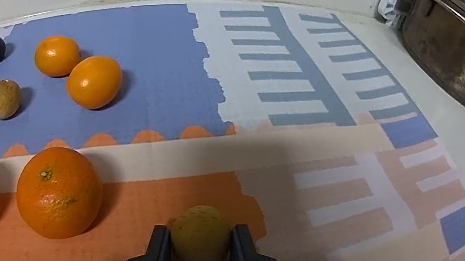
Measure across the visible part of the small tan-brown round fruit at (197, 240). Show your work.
True size ≈ 2.4 cm
Endpoints: (177, 257), (225, 219)
Size in pixels = sqrt((225 - 177)^2 + (257 - 219)^2) = 61 px
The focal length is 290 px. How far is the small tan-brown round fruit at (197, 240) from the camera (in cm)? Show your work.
Distance = focal length * true size / size in pixels = 290 * 2.4 / 61 = 11.4 cm
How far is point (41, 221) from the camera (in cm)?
10.7
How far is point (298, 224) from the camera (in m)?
0.14
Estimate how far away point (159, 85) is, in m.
0.20
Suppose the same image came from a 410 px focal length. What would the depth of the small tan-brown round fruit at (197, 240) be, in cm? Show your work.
Distance = focal length * true size / size in pixels = 410 * 2.4 / 61 = 16.1 cm
